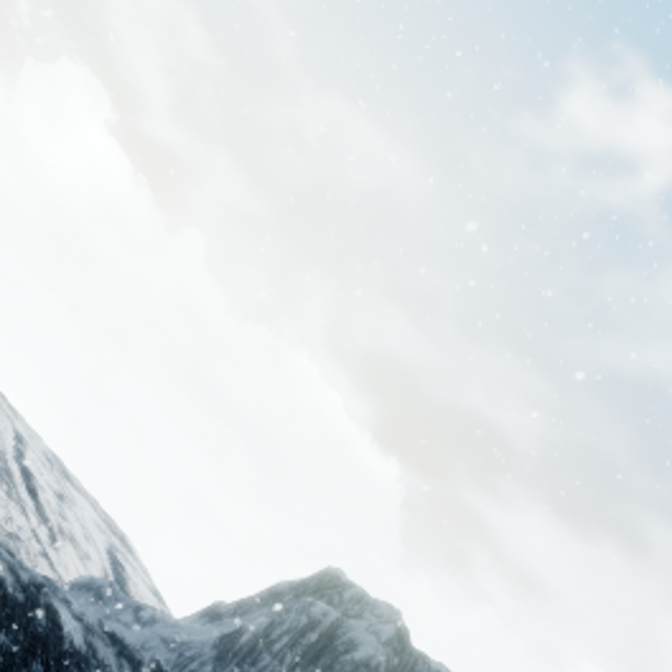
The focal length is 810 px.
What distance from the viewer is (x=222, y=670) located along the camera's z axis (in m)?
34.4

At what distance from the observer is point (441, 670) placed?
38.5 meters

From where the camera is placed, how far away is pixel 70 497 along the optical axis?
5943 centimetres

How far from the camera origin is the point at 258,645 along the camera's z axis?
3544cm

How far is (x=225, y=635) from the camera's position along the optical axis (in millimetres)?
35946

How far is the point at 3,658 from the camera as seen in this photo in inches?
687

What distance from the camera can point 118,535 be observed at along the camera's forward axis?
230 feet

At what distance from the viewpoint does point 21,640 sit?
18.3 metres

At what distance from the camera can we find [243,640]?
3536 cm
